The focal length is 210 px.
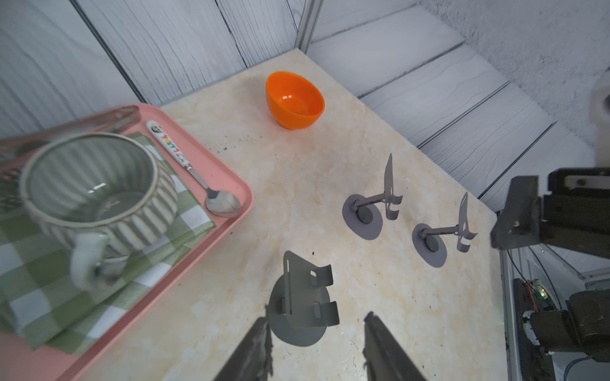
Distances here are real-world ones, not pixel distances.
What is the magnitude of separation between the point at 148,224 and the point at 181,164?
0.12 m

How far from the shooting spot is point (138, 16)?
25.8cm

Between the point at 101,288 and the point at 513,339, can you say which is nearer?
the point at 101,288

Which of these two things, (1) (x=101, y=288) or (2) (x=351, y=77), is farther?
(2) (x=351, y=77)

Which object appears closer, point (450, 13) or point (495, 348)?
point (495, 348)

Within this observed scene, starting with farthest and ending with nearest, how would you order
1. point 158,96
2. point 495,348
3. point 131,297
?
point 495,348 > point 158,96 > point 131,297

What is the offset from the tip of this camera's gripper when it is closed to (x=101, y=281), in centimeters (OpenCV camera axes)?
(-16.6, 0.7, 7.2)

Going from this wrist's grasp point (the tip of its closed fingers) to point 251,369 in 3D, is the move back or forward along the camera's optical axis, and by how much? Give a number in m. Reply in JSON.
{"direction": "back", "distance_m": 0.032}

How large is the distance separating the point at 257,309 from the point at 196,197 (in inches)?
5.95

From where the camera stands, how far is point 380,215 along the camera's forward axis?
0.41m

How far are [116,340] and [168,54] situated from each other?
342 mm

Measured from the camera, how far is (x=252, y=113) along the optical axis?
15.62 inches

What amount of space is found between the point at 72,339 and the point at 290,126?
1.152ft

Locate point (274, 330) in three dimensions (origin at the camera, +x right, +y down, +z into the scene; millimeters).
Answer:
(-44, 141, 252)

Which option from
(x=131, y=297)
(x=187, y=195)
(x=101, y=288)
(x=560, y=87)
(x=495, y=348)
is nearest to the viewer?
(x=101, y=288)

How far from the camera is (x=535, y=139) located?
49.2 cm

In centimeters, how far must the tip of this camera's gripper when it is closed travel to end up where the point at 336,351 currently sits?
21.5

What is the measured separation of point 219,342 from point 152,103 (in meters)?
0.34

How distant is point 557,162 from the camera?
0.49 m

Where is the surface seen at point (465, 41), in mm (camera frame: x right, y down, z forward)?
(326, -322, 456)

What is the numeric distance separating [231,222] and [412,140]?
1.830 ft

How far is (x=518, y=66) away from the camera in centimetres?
44.0

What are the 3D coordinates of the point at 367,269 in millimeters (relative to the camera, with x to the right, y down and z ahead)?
(88, 100, 343)

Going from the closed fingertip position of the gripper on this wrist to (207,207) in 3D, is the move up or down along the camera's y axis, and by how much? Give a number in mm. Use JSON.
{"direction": "up", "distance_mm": 44}

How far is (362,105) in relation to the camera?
569 mm

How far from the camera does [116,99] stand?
287 mm

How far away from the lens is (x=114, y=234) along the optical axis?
0.17 m
